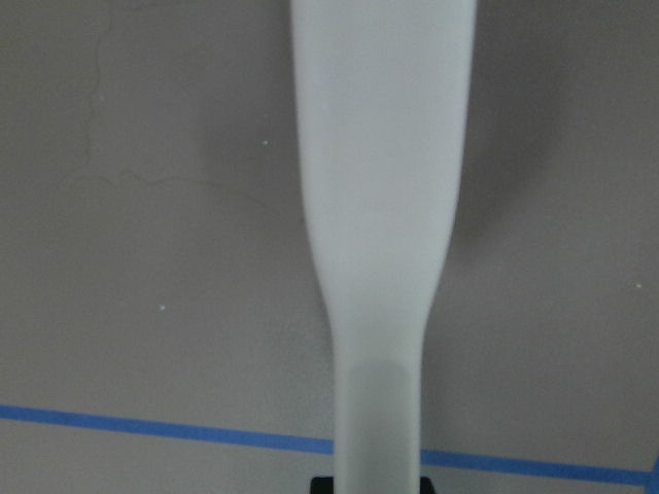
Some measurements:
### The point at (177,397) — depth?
259 mm.

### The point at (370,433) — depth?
141 mm.

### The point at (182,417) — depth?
264 mm.

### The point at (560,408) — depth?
237 mm.

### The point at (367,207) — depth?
141 mm.

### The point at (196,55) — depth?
193 mm.

